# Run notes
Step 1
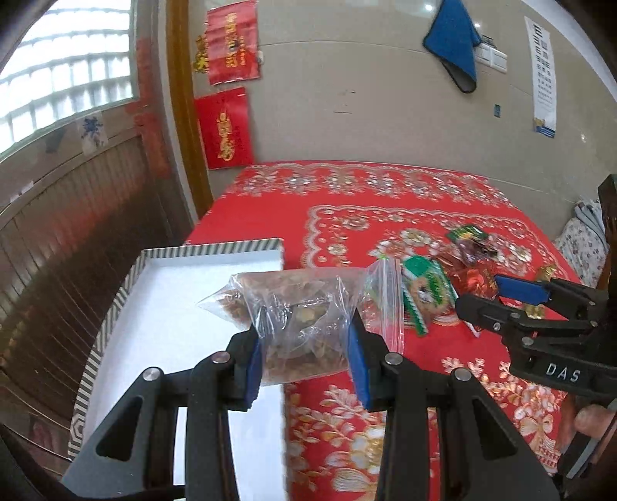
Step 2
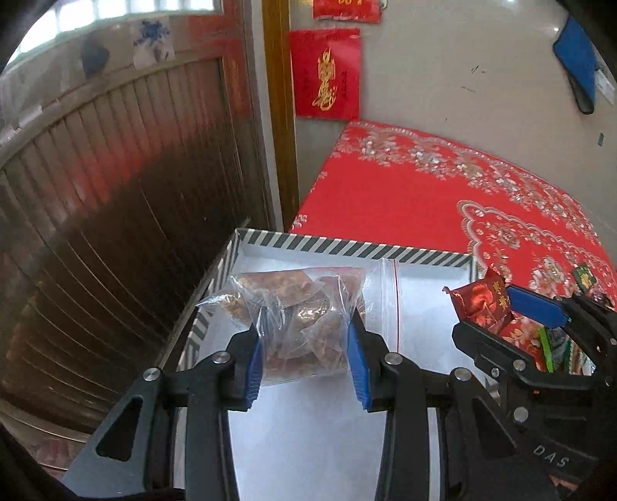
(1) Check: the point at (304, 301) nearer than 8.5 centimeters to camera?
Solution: No
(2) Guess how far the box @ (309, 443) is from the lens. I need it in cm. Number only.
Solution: 12.2
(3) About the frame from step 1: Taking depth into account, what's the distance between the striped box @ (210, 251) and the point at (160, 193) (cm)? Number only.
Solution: 41.2
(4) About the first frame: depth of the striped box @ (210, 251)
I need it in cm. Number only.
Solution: 31.5
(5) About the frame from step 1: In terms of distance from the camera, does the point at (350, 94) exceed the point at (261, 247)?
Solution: Yes
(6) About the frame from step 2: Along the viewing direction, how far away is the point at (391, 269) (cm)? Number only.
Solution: 20.4
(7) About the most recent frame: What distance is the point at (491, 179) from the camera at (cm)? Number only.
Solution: 36.0
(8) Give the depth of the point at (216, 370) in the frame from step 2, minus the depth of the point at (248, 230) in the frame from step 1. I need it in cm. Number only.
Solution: -33.4
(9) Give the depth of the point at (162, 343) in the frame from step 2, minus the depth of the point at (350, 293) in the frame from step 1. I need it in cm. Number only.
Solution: 24.1
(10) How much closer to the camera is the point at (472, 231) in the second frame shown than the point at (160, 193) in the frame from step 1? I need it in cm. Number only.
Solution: 30.8
